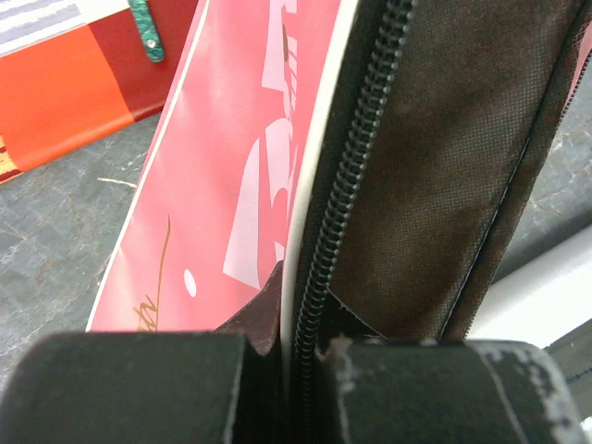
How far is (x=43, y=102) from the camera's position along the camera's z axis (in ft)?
0.89

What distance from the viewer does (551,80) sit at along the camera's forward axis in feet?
0.38

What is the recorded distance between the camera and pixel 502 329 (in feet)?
1.00

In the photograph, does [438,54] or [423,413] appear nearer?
[423,413]

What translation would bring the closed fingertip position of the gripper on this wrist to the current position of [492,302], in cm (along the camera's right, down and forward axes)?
(17.1, 5.2, 16.9)

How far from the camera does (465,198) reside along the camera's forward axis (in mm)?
134

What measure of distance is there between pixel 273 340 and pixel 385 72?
0.180ft

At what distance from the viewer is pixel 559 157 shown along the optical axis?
35.1cm

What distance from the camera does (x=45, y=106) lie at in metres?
0.27

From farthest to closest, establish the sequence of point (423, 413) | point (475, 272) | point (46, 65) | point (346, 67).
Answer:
point (46, 65), point (475, 272), point (346, 67), point (423, 413)

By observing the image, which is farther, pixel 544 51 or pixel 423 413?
pixel 544 51

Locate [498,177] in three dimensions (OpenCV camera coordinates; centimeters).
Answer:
(7.1, -1.7, 13.1)

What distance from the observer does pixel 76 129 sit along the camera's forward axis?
10.81 inches

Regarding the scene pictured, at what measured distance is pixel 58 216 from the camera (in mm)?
288

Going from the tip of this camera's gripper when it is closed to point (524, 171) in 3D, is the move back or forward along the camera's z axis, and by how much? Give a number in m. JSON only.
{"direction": "back", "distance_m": 0.020}

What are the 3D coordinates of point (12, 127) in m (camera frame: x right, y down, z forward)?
(-0.216, -0.072, 0.268)

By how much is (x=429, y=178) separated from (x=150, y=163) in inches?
8.97

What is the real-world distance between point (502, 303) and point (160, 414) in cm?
34.6

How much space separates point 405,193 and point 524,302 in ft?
0.81

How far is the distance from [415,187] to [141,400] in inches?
4.73

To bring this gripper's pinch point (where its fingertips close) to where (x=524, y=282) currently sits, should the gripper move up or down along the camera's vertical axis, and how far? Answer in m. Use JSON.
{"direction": "down", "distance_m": 0.035}

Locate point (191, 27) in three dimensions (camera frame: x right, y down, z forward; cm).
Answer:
(-8.1, -14.5, 26.5)

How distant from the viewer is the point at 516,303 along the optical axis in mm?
312

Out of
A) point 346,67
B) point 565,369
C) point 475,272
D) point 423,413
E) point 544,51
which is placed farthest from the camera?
point 565,369

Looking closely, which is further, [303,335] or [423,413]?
[303,335]

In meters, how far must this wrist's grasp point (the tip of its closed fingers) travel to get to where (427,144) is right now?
0.07

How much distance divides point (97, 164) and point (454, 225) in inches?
10.67
